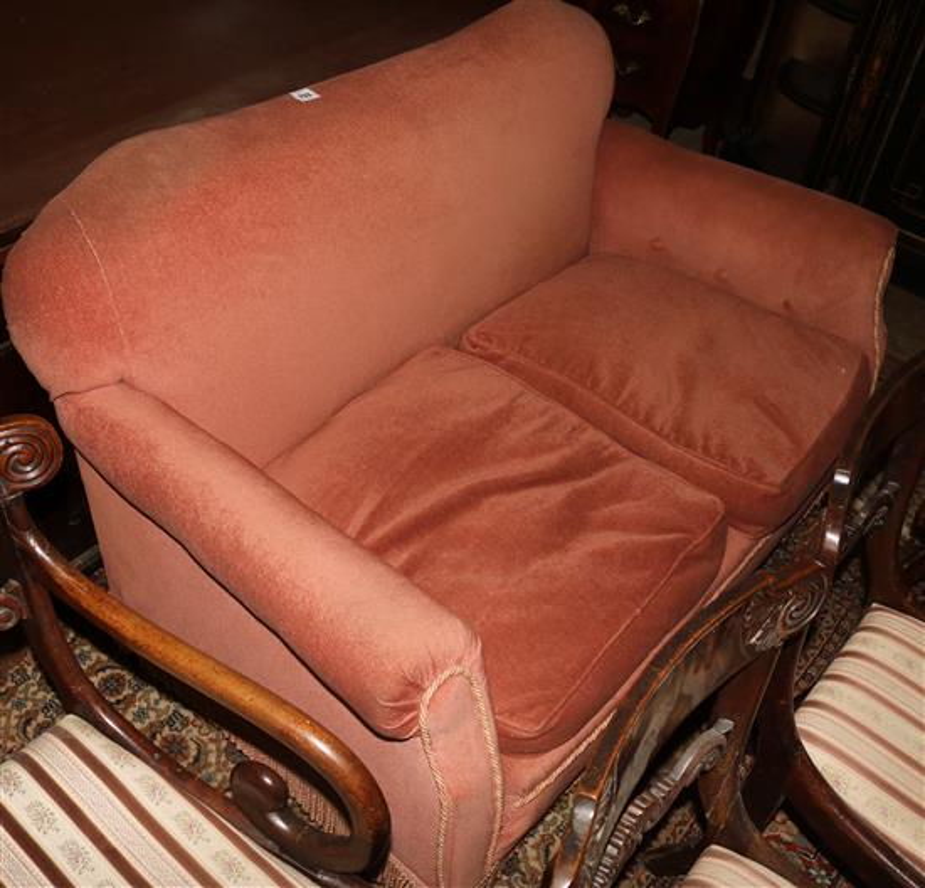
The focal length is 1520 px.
Prompt: Grasp planning: width of the rolled sofa arm at column 274, row 555? (Unit: metres)
Response: Roughly 0.14 metres

Prompt: For the log: distance between the sofa seat cushion at column 513, row 530 and the rolled sofa arm at column 274, row 555? (Unit: metres)
Response: Roughly 0.46 metres

Prompt: Of the rolled sofa arm at column 274, row 555 and the sofa seat cushion at column 513, row 530, which has the smaller depth?
Response: The rolled sofa arm

